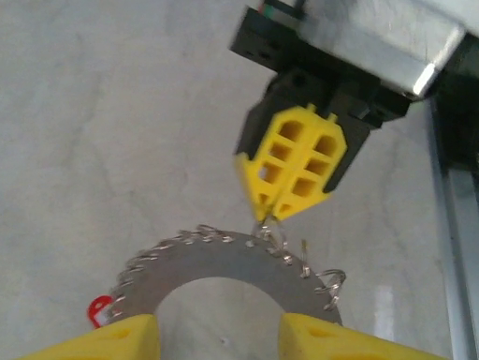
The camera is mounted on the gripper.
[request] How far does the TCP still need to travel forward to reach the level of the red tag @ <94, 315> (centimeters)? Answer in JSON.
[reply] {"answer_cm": 14.4}
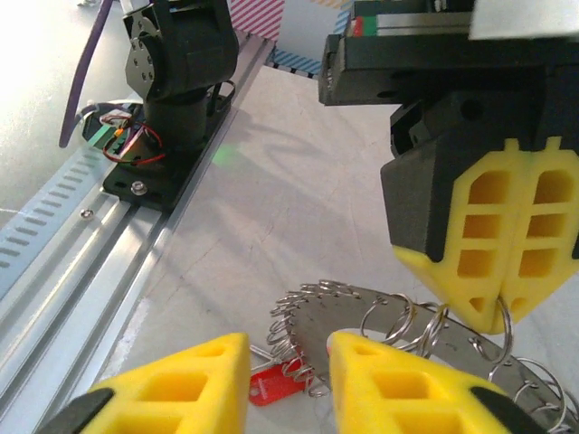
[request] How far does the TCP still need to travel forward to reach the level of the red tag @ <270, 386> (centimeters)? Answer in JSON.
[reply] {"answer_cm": 10.0}
